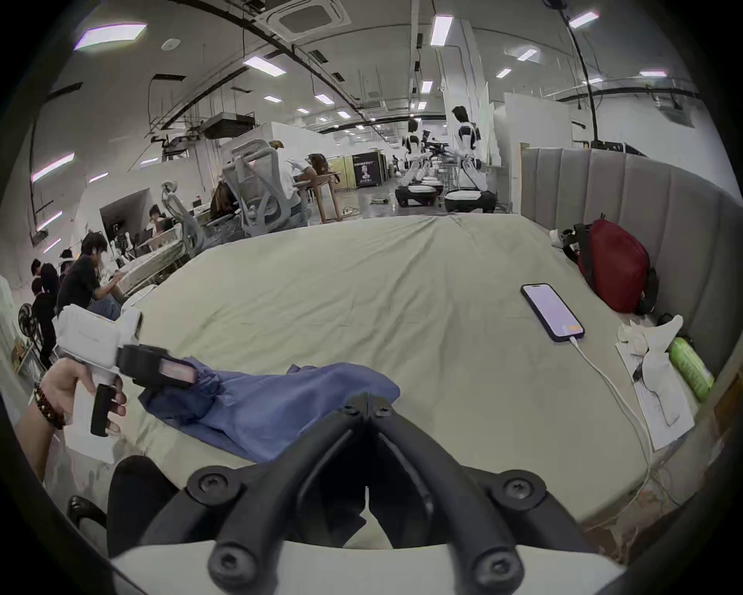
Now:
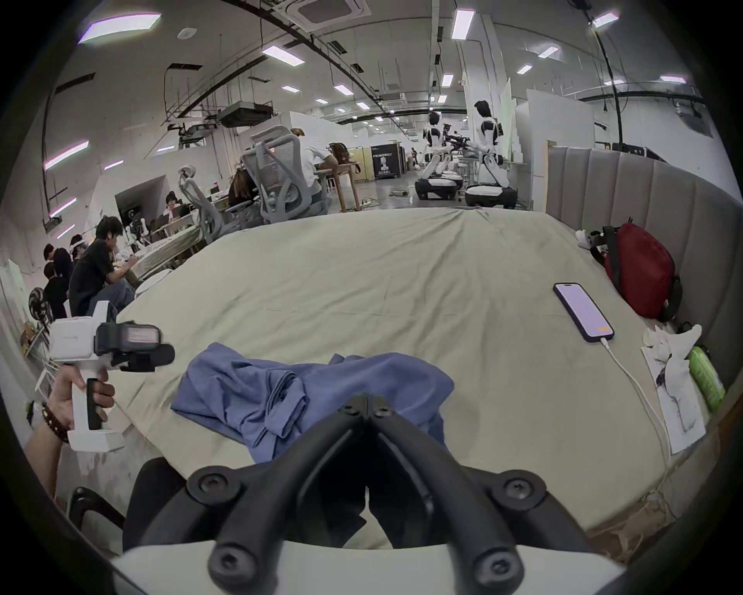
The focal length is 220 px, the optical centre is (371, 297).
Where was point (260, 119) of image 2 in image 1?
[242, 130]
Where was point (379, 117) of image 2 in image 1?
[359, 126]
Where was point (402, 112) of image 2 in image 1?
[383, 120]
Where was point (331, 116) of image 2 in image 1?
[313, 125]
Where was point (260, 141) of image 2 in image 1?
[239, 154]
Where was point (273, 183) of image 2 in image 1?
[253, 197]
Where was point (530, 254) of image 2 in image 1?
[500, 257]
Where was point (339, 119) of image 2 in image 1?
[321, 128]
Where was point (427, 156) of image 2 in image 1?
[407, 163]
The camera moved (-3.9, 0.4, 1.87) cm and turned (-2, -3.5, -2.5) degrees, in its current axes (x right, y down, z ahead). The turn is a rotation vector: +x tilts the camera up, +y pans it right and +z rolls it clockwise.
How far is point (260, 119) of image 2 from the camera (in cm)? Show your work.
Match in image 1: (242, 130)
Lens distortion: too large to triangulate
Depth by eye ≈ 487.6 cm
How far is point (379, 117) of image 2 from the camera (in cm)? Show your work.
Match in image 1: (359, 126)
Lens distortion: too large to triangulate
Depth by eye ≈ 574.2 cm
